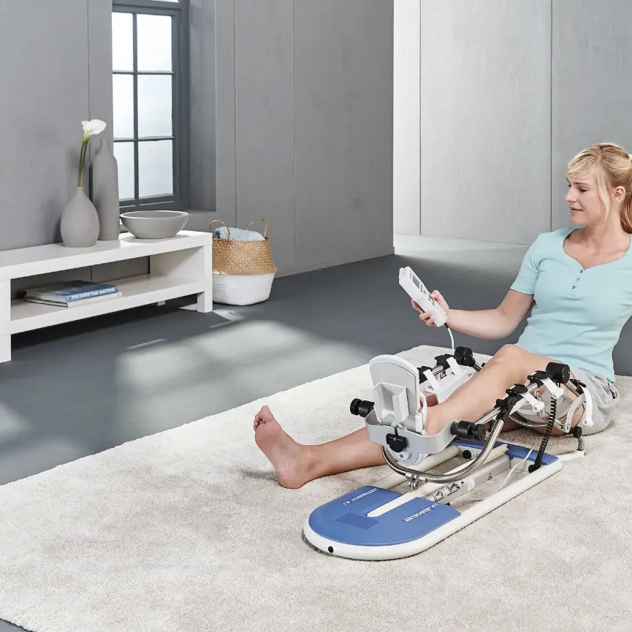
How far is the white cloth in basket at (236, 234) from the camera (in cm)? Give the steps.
Endpoints: (213, 232), (265, 238)
Physical size ≈ 29.2 cm
Size in the image = √((265 - 213)² + (238 - 232)²) = 52 px
Focal length ≈ 1020 px
Distance = focal length · physical size / size in the image = 1020 · 29.2 / 52 = 572.8 cm
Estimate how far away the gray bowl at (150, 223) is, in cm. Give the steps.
Endpoints: (120, 220), (187, 220)
Physical size ≈ 33.3 cm
Size in the image = 187 - 120 = 67 px
Distance = focal length · physical size / size in the image = 1020 · 33.3 / 67 = 507.0 cm
